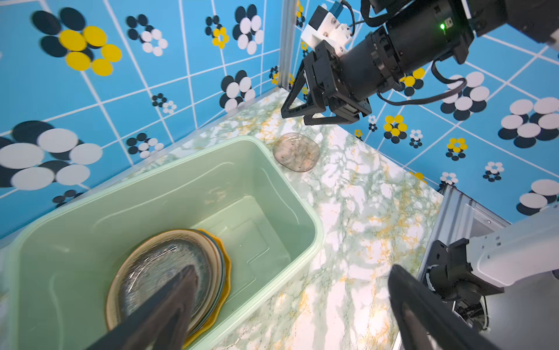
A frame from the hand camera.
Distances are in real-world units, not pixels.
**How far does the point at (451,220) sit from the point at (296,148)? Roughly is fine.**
About 0.51 meters.

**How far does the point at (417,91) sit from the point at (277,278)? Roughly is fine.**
About 0.60 meters.

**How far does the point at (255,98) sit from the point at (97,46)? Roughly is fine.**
About 0.48 meters.

